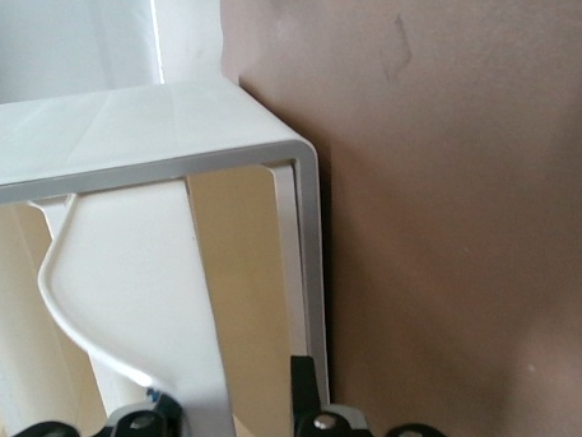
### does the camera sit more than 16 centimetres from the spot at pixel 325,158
Yes

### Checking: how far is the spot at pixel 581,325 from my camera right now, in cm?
That's 12.3 centimetres.

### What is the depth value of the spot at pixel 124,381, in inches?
It's roughly 13.0 inches from the lens.

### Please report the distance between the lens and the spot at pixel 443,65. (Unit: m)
That's 0.166 metres.

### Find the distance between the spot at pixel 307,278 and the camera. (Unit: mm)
The camera is 329 millimetres from the spot at pixel 307,278.

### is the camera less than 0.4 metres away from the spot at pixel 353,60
Yes

